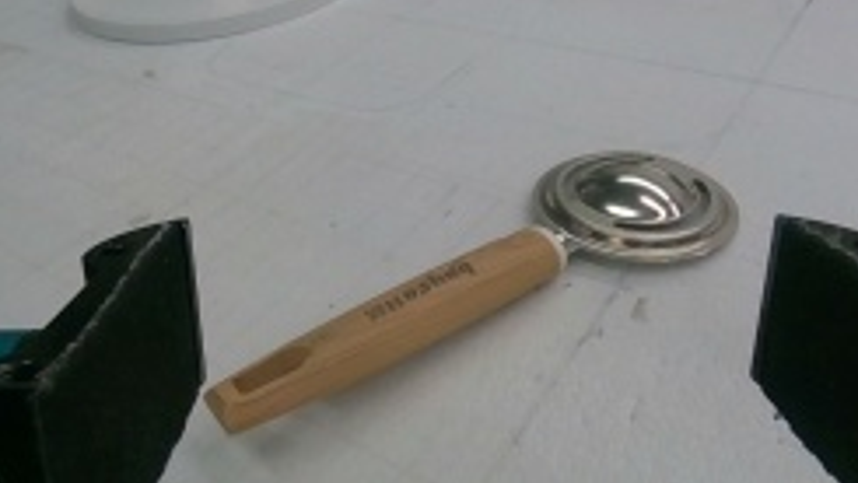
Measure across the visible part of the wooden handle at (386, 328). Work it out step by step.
Actual size ≈ 2.0 cm
Opposite edges: (372, 299), (402, 359)
Size in the image = √((402 - 372)² + (359 - 299)²) = 67 px
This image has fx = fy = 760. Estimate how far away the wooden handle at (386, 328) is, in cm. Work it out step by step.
Distance = focal length · actual size / size in the image = 760 · 2.0 / 67 = 22.7 cm
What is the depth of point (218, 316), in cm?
26.4
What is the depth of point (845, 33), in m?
0.376
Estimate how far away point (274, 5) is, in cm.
46.2
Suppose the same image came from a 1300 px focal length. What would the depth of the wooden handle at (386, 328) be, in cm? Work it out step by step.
Distance = focal length · actual size / size in the image = 1300 · 2.0 / 67 = 38.8 cm
